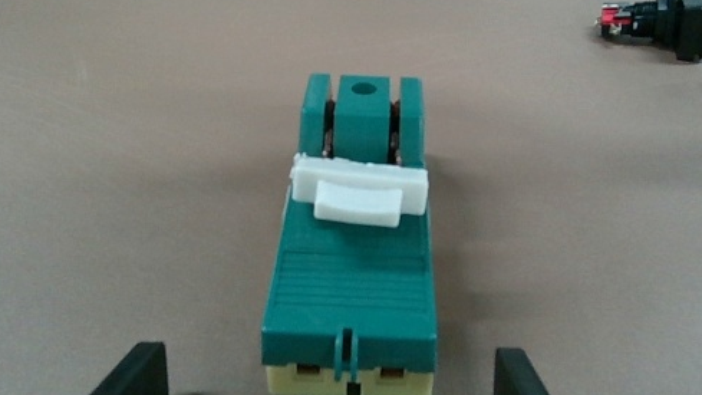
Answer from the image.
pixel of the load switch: [351, 270]
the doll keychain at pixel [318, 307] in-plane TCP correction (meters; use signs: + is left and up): can't see any doll keychain
